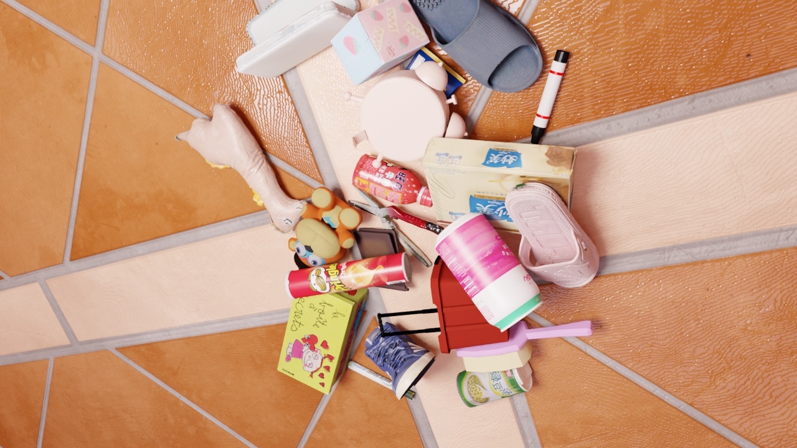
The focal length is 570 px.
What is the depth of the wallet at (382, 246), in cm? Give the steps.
Edge pixels: (374, 228), (386, 288)
Real size across the line of sight ≈ 10.9 cm
Apparent size = √((386 − 374)² + (288 − 228)²) = 61 px
Depth = focal length × real size / apparent size = 570 × 10.9 / 61 = 101.9 cm
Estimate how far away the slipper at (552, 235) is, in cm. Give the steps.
Edge pixels: (512, 188), (582, 286)
Real size across the line of sight ≈ 17.4 cm
Apparent size = √((582 − 512)² + (286 − 188)²) = 120 px
Depth = focal length × real size / apparent size = 570 × 17.4 / 120 = 82.7 cm
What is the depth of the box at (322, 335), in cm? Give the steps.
Edge pixels: (352, 290), (322, 392)
Real size across the line of sight ≈ 20.5 cm
Apparent size = √((352 − 322)² + (392 − 290)²) = 106 px
Depth = focal length × real size / apparent size = 570 × 20.5 / 106 = 110.2 cm
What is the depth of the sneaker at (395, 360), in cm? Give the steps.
Edge pixels: (368, 335), (419, 379)
Real size across the line of sight ≈ 11.6 cm
Apparent size = √((419 − 368)² + (379 − 335)²) = 67 px
Depth = focal length × real size / apparent size = 570 × 11.6 / 67 = 98.7 cm
